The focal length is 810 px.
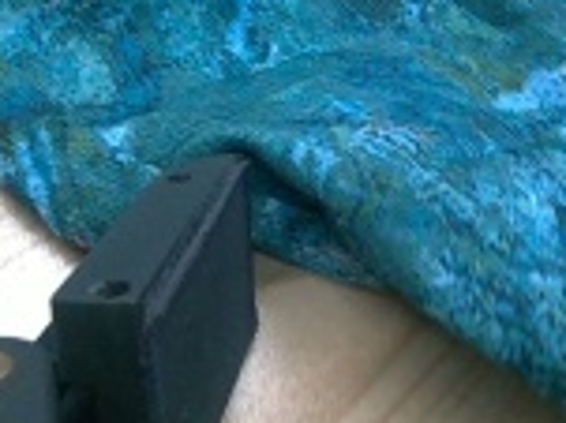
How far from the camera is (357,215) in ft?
0.294

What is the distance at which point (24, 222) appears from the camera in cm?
11.0

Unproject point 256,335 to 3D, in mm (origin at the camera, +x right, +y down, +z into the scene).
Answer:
(-3, 16, 109)

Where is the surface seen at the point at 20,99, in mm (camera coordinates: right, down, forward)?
(-34, -15, 114)

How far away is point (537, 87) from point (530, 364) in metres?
0.038

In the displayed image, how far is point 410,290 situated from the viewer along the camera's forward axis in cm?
9.3

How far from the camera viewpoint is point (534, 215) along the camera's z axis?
100 mm

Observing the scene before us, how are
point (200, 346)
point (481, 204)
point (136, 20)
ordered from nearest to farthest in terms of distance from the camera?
point (200, 346)
point (481, 204)
point (136, 20)

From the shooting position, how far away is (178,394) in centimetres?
7.1

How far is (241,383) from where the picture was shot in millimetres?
105

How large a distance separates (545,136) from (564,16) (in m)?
0.042

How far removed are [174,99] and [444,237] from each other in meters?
0.042

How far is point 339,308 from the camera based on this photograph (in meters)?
0.112

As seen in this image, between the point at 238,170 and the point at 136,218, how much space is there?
1.5 centimetres

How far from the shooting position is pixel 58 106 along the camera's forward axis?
0.114 metres

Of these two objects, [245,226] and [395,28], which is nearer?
[245,226]

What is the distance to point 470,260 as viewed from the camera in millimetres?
97

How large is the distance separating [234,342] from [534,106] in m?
0.049

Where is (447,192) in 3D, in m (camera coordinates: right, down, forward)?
(0.020, -0.002, 0.094)

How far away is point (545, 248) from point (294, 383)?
0.119 feet

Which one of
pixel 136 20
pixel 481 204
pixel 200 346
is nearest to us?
pixel 200 346

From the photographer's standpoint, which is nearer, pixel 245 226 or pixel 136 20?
pixel 245 226
